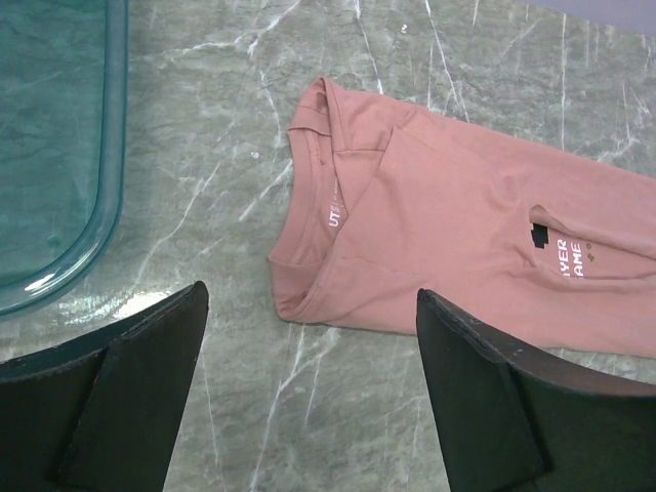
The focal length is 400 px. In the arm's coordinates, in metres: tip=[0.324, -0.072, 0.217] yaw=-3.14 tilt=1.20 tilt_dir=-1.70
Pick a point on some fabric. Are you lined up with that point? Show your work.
Fabric: pixel (413, 199)
Where the gripper would land if lowered straight down: (243, 338)
Offset right in the image: about 0.158 m
Offset up in the image: about 0.142 m
Image right, in the arm's axes = (cos(yaw), sin(yaw)) = (cos(-3.14), sin(-3.14)) = (-1.000, -0.002)
Image up, in the arm's axes = (-sin(yaw), cos(yaw)) = (0.002, -1.000)
Move = offset right * image right + offset up * image up = 0.158 * (-1.000, -0.002) + 0.142 * (0.002, -1.000) = (-0.158, -0.142) m
New position = tip + move = (0.324, -0.072) + (-0.158, -0.142) = (0.166, -0.214) m
Distance to move = sqrt((-0.158)^2 + (-0.142)^2) = 0.212 m
Lined up (within 0.02 m)? 0.212 >= 0.02, so no
